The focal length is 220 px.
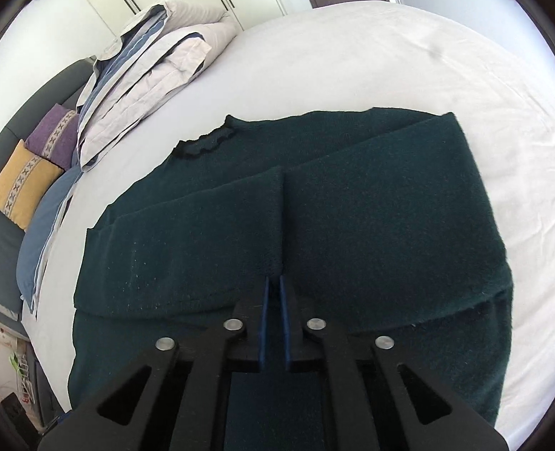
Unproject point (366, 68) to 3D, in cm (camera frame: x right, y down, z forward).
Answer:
(12.9, -22.6, 23.8)

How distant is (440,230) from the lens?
9.8 centimetres

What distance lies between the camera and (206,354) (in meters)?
0.059

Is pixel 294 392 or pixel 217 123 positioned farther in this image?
pixel 217 123

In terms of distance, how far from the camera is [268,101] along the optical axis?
0.893ft

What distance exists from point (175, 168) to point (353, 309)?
26.1 cm

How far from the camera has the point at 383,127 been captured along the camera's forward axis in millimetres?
150

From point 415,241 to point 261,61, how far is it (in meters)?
0.476

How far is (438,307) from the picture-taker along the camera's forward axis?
0.082 m

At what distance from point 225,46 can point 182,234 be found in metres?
0.848

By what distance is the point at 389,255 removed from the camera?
0.105m

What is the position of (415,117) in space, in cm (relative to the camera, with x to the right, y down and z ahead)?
(11.7, -9.0, 14.1)

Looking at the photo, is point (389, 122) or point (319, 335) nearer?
point (319, 335)

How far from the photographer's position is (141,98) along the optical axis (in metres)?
0.491

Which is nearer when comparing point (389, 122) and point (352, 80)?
point (389, 122)

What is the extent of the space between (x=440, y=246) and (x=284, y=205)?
0.333 ft

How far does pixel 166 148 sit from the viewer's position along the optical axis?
1.091 feet
